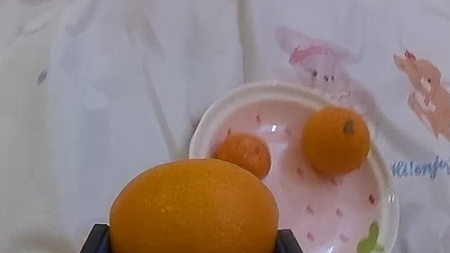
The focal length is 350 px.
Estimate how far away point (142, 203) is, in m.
0.104
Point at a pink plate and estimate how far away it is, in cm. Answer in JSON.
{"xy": [344, 221], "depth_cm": 28.4}
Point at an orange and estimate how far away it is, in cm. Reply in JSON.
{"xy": [194, 226], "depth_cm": 9.7}
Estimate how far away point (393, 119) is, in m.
0.341
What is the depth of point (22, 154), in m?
0.228
